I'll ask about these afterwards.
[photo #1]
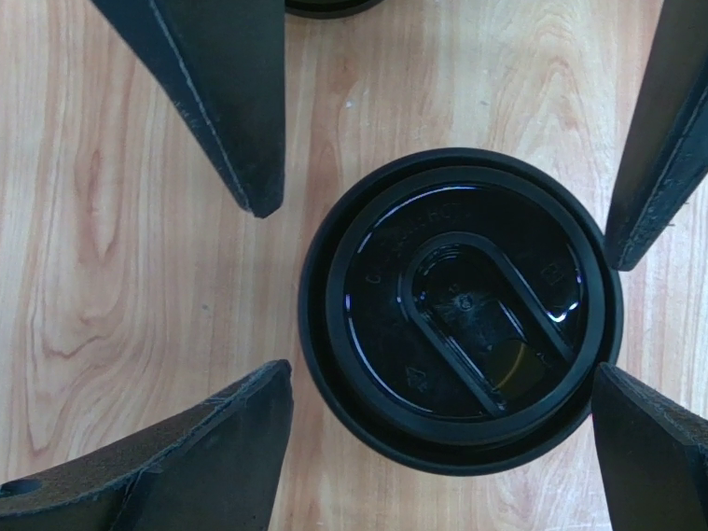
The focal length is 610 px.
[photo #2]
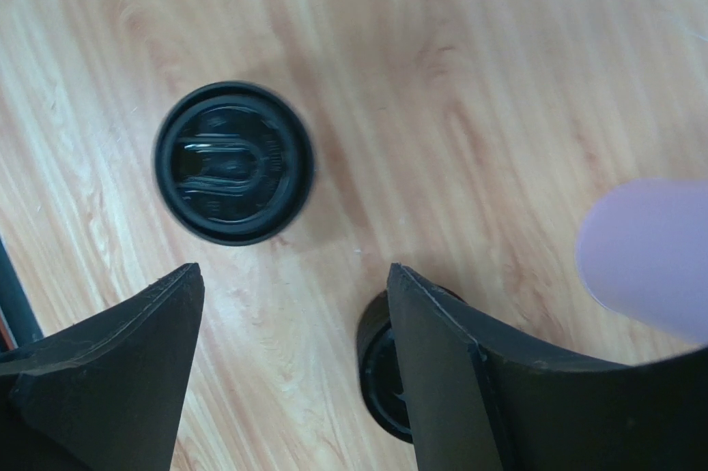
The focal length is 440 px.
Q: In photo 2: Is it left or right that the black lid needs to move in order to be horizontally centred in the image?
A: Right.
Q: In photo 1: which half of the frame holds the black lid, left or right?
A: Right.
